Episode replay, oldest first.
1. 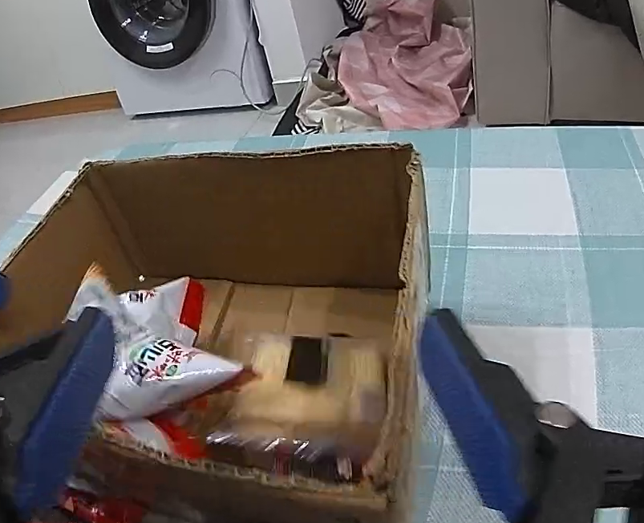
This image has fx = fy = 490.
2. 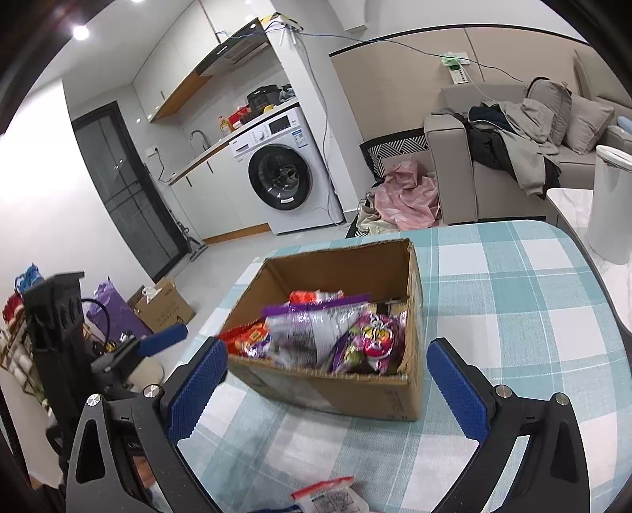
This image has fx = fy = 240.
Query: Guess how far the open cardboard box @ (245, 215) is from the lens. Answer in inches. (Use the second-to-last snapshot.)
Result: 10.4 inches
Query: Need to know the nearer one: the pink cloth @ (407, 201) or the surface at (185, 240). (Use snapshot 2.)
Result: the pink cloth @ (407, 201)
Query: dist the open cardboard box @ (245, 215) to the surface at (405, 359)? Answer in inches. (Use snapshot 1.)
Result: 6.0 inches
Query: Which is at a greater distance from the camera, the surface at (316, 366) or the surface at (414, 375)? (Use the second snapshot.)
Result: the surface at (316, 366)
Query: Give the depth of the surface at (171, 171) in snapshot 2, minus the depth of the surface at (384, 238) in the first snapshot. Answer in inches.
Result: 75.7 inches
